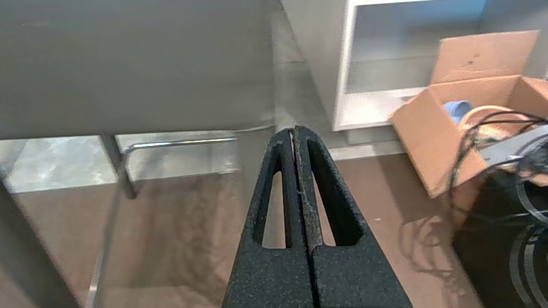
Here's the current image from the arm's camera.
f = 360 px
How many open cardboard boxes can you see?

One

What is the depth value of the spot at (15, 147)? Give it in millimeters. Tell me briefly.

Roughly 1125 millimeters.

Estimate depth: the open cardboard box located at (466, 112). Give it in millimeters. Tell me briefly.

940 millimeters.

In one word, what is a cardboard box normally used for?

Storage

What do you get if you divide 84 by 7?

12

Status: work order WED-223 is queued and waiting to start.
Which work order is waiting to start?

WED-223

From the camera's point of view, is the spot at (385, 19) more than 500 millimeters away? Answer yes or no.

Yes

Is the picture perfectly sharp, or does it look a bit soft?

It looks a bit soft and slightly blurry.

